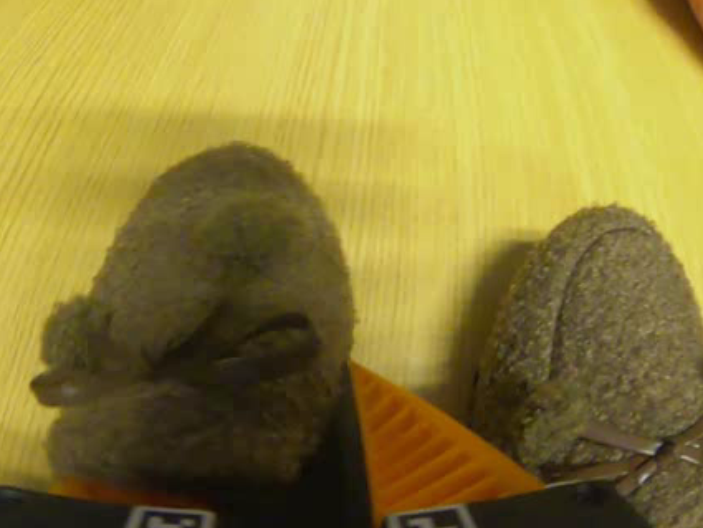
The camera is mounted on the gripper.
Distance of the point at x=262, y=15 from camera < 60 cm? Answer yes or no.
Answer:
yes
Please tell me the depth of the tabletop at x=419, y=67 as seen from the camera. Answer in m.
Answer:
0.253
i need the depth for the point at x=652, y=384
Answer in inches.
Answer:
4.7
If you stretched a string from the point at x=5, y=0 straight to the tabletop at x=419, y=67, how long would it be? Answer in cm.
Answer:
26.1
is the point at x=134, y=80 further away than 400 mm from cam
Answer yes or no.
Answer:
no
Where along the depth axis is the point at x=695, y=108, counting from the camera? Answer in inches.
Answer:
10.4
